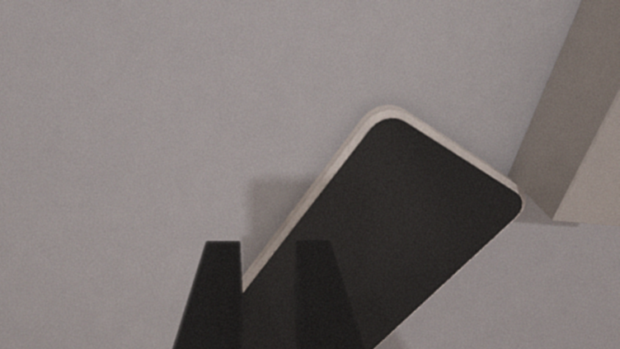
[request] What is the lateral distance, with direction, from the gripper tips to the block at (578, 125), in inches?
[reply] right by 3.5
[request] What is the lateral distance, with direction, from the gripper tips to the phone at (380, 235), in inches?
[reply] right by 1.6
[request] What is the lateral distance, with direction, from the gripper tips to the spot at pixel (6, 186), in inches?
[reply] left by 3.8
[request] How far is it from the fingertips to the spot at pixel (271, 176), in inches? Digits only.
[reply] 2.5
